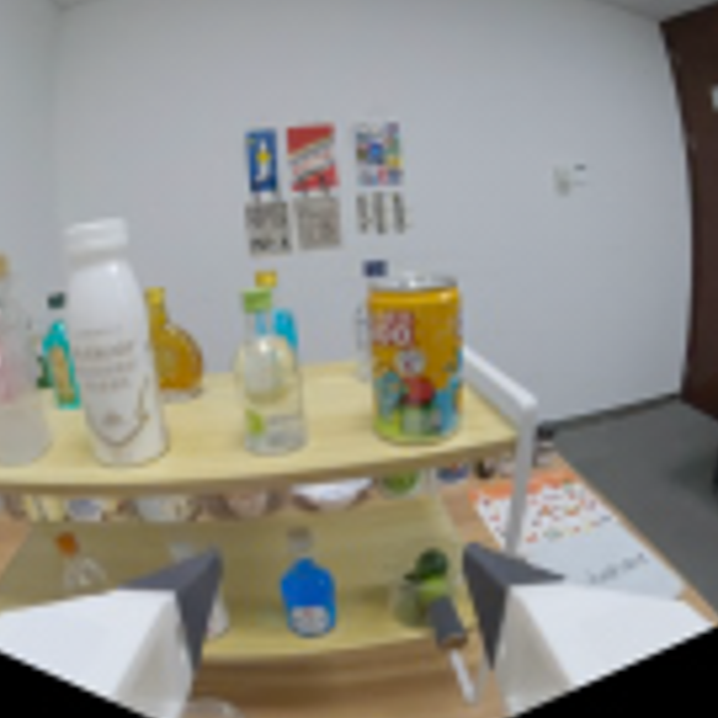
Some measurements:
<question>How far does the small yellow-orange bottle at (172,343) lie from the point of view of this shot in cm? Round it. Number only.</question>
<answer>36</answer>
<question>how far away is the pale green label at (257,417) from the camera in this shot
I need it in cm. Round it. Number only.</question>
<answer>26</answer>
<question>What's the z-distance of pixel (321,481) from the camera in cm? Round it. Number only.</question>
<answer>26</answer>
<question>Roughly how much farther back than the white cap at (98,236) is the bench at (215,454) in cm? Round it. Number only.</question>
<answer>5</answer>
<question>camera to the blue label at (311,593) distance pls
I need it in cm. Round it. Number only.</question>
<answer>31</answer>
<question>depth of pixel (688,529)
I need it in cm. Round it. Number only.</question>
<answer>145</answer>
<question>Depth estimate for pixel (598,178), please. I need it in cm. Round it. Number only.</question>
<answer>211</answer>
